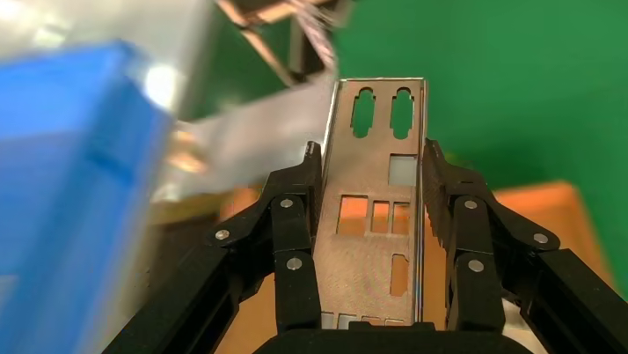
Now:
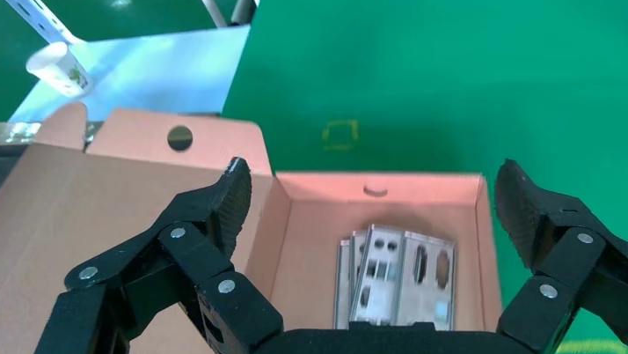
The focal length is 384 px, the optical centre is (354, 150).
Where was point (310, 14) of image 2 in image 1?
[383, 67]
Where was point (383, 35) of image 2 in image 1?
[452, 73]
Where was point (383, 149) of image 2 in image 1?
[481, 172]
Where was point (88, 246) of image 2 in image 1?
hidden
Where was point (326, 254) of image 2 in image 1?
hidden
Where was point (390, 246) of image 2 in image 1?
hidden
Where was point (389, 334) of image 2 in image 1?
on the gripper
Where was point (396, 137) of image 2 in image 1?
[488, 160]
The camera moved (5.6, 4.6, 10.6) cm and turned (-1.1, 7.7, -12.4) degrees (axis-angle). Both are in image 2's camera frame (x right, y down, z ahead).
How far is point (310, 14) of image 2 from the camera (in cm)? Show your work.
Match in image 1: (383, 67)
Lens distortion: small
With the camera's turn undone = (383, 67) rotated by (1.1, -7.7, 12.4) degrees = (350, 62)
Disparity in y = 62 - 14 = 48 px
Pixels from centre = 62 - 150 = -88 px
Depth = (focal length * move down - pixels from centre * move ahead) / disparity = (384 * 4.6 - (-88) * 10.6) / 48 = (1766.4 - (-932.8)) / 48 = 2699.2 / 48 = 56.2 cm
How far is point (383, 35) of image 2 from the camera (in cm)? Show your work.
Match in image 1: (452, 73)
Lens distortion: small
With the camera's turn undone = (452, 73) rotated by (1.1, -7.7, 12.4) degrees = (414, 84)
Disparity in y = 84 - 35 = 49 px
Pixels from centre = 84 - 150 = -66 px
Depth = (focal length * move down - pixels from centre * move ahead) / disparity = (384 * 4.6 - (-66) * 10.6) / 49 = (1766.4 - (-699.6)) / 49 = 2466 / 49 = 50.3 cm
